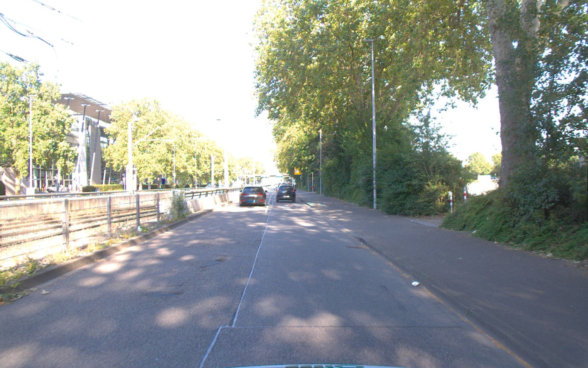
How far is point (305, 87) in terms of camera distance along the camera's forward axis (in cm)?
4140

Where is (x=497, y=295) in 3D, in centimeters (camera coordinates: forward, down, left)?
(645, 142, -259)

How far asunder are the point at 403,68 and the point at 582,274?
1296 cm

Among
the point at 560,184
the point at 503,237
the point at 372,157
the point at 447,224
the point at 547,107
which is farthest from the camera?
the point at 372,157

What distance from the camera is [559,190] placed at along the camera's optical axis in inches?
415

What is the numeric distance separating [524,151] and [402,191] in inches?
364

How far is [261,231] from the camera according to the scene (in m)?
16.9

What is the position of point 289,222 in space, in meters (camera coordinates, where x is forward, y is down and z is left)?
(21.00, 1.67, 0.39)

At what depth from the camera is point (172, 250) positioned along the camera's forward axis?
11.7 meters

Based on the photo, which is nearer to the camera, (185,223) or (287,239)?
(287,239)

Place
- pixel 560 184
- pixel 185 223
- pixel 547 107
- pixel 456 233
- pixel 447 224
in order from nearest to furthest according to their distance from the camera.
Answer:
pixel 547 107 < pixel 560 184 < pixel 456 233 < pixel 447 224 < pixel 185 223

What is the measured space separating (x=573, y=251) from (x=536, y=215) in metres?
1.30

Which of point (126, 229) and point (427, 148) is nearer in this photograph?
point (126, 229)

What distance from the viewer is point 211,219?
21622mm

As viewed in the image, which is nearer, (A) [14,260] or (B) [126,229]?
(A) [14,260]

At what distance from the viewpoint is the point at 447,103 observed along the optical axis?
17.7 metres

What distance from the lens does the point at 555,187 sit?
411 inches

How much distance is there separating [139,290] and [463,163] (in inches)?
653

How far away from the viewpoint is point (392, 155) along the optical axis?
2176 centimetres

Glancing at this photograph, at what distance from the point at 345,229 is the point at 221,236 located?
16.1 feet

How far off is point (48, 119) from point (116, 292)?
204ft

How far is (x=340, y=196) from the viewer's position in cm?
4289

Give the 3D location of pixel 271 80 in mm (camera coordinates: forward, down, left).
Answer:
(34287, -6649, 1893)
